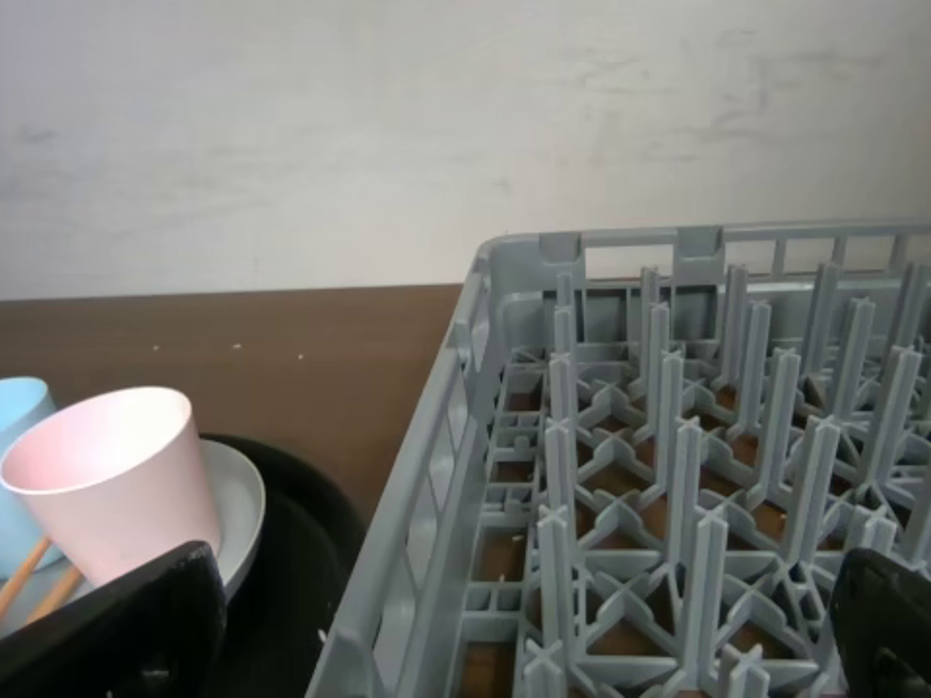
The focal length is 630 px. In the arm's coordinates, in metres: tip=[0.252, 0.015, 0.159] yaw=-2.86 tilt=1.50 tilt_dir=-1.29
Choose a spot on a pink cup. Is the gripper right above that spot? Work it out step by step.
Pink cup: pixel (86, 497)
Spot straight below the gripper: below the picture
Error right in the picture ≈ -0.178 m
Error up in the picture ≈ 0.120 m
Picture right, in the arm's axes = (cos(yaw), sin(yaw)) = (cos(-2.86), sin(-2.86)) = (-0.961, -0.278)
Picture up, in the arm's axes = (-sin(yaw), cos(yaw)) = (0.278, -0.961)
Move = error right × picture right + error up × picture up = -0.178 × (-0.961, -0.278) + 0.120 × (0.278, -0.961) = (0.204, -0.066) m
Target = tip + move = (0.252, 0.015) + (0.204, -0.066) = (0.456, -0.051) m
Distance to move = √(0.204² + (-0.066)²) = 0.214 m
Lined up (within 0.02 m)? 0.214 ≥ 0.02, so no
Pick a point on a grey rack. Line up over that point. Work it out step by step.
Grey rack: pixel (836, 404)
Spot straight below the gripper: below the picture
Error right in the picture ≈ 0.173 m
Error up in the picture ≈ 0.239 m
Picture right, in the arm's axes = (cos(yaw), sin(yaw)) = (cos(-2.86), sin(-2.86)) = (-0.961, -0.278)
Picture up, in the arm's axes = (-sin(yaw), cos(yaw)) = (0.278, -0.961)
Move = error right × picture right + error up × picture up = 0.173 × (-0.961, -0.278) + 0.239 × (0.278, -0.961) = (-0.100, -0.278) m
Target = tip + move = (0.252, 0.015) + (-0.100, -0.278) = (0.152, -0.263) m
Distance to move = √((-0.100)² + (-0.278)²) = 0.295 m
Lined up to begin with (within 0.02 m)? 0.295 ≥ 0.02, so no
